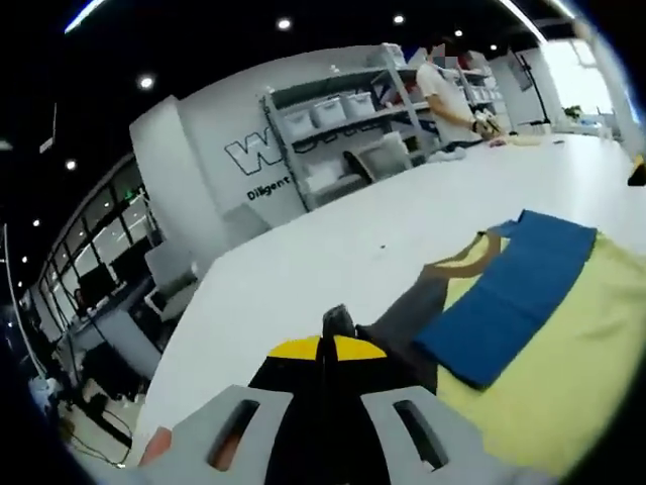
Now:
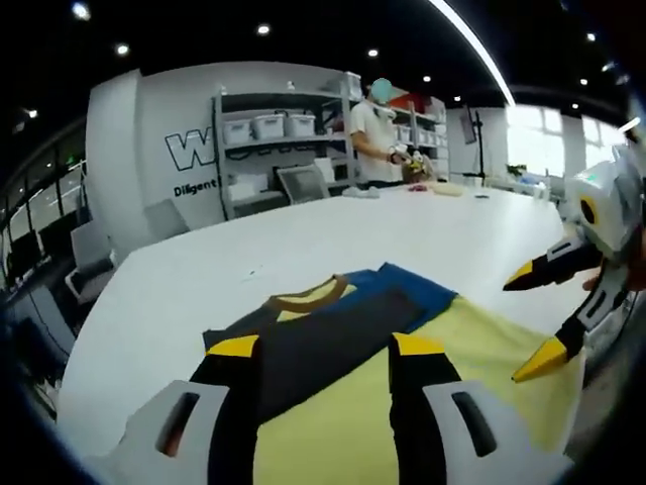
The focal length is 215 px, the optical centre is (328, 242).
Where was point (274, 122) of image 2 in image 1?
[332, 107]
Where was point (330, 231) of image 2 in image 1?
[443, 193]
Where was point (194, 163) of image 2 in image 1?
[261, 165]
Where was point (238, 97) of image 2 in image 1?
[288, 91]
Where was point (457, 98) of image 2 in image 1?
[493, 47]
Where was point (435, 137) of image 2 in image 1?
[489, 92]
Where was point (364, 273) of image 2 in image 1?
[507, 224]
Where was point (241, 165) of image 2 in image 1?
[310, 156]
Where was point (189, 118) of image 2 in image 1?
[243, 124]
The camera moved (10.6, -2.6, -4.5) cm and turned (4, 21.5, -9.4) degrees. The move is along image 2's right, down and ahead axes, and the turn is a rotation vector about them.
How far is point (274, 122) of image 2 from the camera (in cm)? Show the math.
Same point in image 1: (332, 107)
Lens distortion: too large to triangulate
Estimated depth ≈ 182.1 cm
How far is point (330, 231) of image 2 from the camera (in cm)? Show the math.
Same point in image 1: (443, 193)
Lens distortion: too large to triangulate
Estimated depth ≈ 63.0 cm
